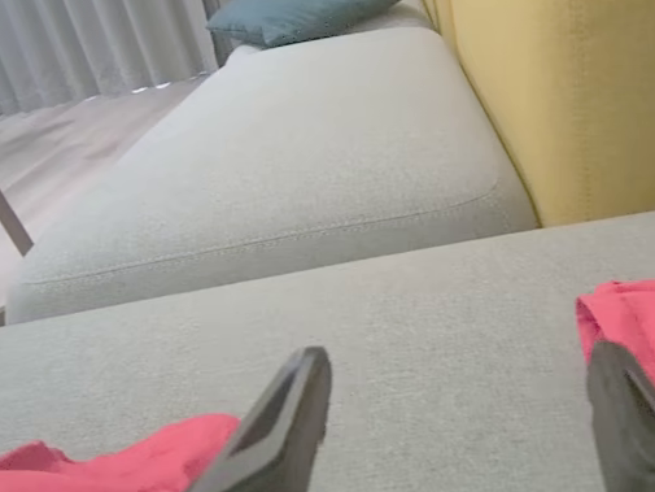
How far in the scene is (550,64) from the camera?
545 mm

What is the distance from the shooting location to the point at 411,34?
4.804 ft

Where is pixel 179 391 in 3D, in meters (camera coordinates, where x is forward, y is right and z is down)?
(0.350, -0.076, 0.077)

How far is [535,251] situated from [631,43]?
202 millimetres

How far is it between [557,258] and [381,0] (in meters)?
1.474

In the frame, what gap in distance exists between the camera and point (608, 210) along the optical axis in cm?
55.0

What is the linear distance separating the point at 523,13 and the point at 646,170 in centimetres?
19.6

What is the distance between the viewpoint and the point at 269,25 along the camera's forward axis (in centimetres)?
166.2

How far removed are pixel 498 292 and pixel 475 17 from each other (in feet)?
2.425

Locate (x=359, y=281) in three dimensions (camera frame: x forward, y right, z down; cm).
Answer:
(43.0, 2.2, 2.3)

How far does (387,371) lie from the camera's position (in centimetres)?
31.4

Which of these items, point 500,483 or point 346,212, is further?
point 346,212

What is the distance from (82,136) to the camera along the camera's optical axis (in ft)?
9.982

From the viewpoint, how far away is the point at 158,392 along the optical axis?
35.5 centimetres

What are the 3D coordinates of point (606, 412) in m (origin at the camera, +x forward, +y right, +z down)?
(0.085, 0.040, 0.024)

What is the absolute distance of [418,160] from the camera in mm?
696

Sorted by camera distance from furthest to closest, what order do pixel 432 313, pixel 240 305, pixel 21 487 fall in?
pixel 240 305 > pixel 432 313 > pixel 21 487

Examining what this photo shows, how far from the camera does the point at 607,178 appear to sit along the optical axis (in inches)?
21.17

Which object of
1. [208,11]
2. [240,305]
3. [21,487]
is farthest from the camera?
[208,11]

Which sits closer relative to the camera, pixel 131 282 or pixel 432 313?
pixel 432 313

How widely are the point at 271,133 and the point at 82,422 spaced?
548 millimetres

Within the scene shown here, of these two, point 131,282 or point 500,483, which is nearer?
point 500,483

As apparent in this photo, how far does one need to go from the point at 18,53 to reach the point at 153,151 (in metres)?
3.448
